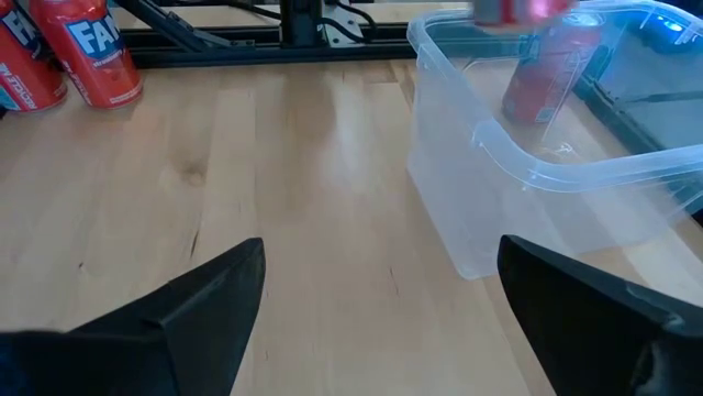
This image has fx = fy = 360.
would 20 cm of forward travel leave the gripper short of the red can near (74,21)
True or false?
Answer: True.
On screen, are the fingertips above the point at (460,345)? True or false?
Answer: True.
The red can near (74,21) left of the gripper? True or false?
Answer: True.
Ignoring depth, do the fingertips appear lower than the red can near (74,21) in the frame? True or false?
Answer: True.
